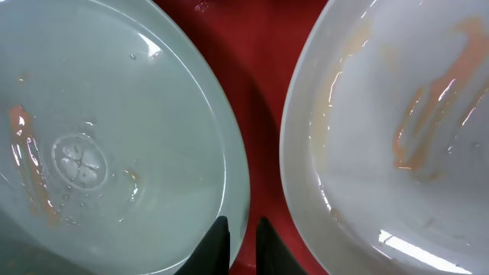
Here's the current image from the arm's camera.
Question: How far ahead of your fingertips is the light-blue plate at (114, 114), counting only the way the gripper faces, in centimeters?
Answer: Around 3.4 cm to go.

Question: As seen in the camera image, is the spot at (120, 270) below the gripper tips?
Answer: Yes.

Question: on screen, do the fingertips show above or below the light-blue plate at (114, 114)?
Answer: In the 2D image, the fingertips are below the light-blue plate at (114, 114).

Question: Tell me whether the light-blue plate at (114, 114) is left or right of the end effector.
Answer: The answer is left.

